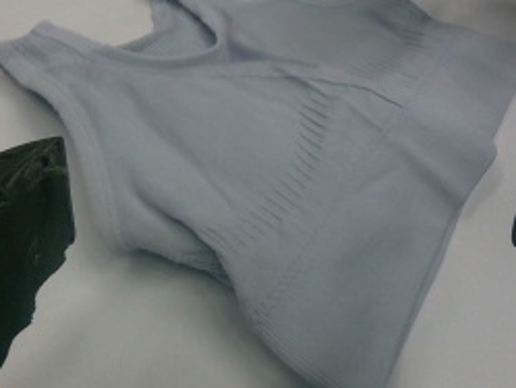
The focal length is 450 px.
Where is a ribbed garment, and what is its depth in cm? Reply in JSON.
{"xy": [282, 127], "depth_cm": 24.4}
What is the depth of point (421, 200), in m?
0.242
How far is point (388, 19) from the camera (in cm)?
36.4
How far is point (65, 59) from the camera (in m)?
0.289
